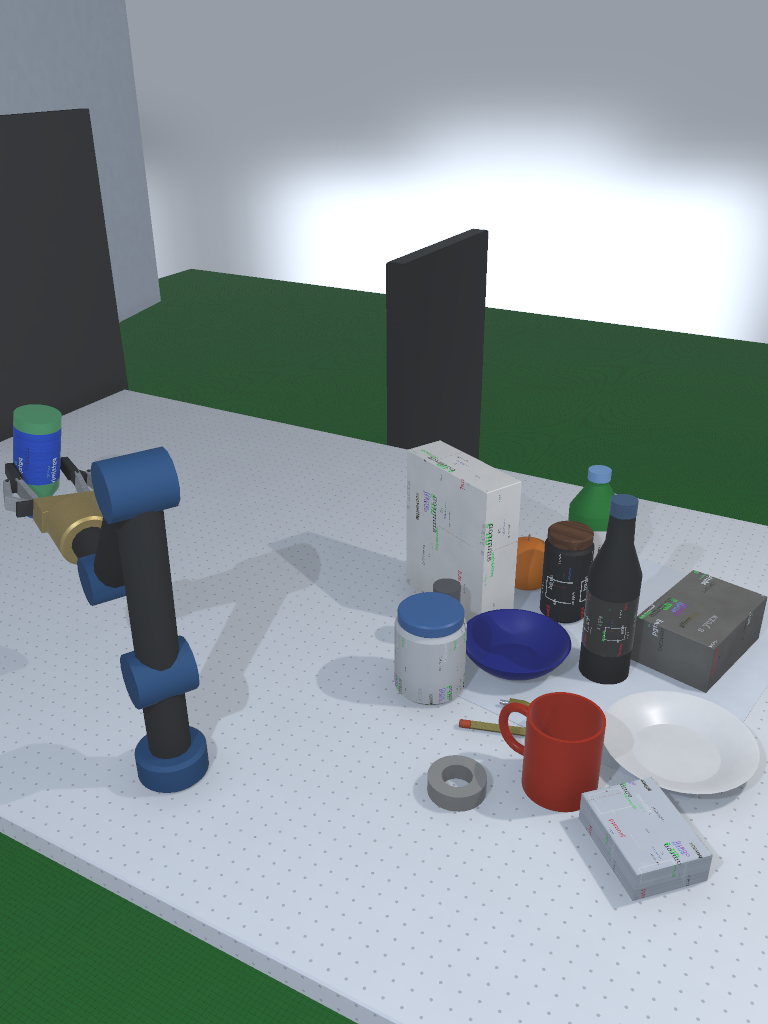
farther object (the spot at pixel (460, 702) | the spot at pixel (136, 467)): spot at pixel (460, 702)
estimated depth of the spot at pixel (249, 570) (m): 1.340
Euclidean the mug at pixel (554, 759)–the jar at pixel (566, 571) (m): 0.331
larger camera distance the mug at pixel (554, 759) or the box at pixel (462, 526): box
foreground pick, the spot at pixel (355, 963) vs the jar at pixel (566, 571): spot at pixel (355, 963)
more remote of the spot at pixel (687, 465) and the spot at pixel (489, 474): spot at pixel (687, 465)
